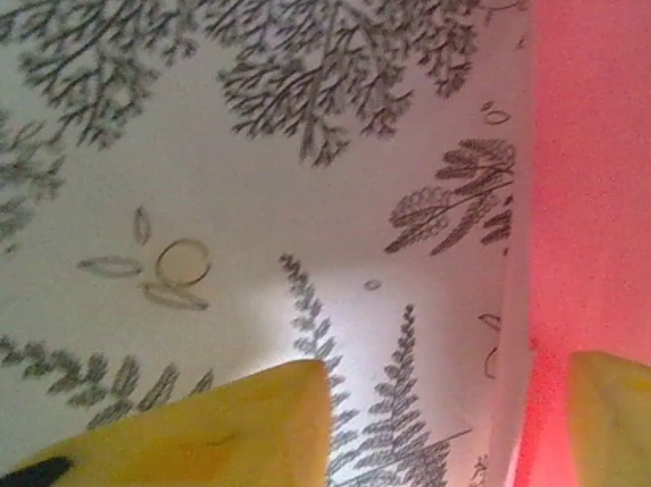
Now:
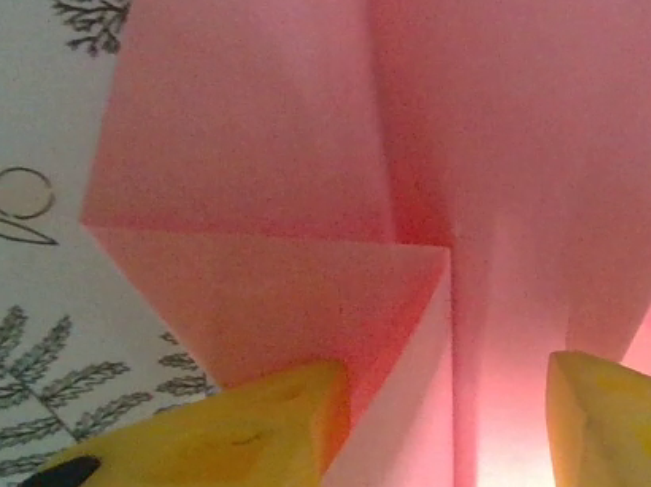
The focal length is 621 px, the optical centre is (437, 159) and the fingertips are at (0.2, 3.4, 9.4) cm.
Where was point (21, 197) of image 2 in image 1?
[183, 266]
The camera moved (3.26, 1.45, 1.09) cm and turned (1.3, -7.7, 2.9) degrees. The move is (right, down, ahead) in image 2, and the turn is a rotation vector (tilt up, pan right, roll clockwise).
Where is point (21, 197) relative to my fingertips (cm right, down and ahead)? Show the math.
Match in image 1: (183, 266)
Lens distortion: small
Corrected for the turn = (183, 266) rotated by (-1.3, 7.7, -2.9) degrees = (281, 286)
Shift in x = 281 - 21 = 260 px
Pixels from centre = 281 - 437 = -156 px
Depth = (focal length * move right - pixels from centre * move ahead) / shift = (621 * 3.26 - (-156) * 1.09) / 260 = (2024.46 - (-170.04)) / 260 = 2194.5 / 260 = 8.4 cm
Right of the camera = (x - centre x) * depth / focal length = (21 - 437) * 8.4 / 621 = -5.6 cm
Down from the camera = (y - centre y) * depth / focal length = (197 - 159) * 8.4 / 621 = 0.5 cm
Offset = (right, down, depth) - fingertips = (-5.6, 0.5, 8.4) - (0.2, 3.4, 9.4) = (-5.8, -2.9, -1.0) cm
Between the fingers? no
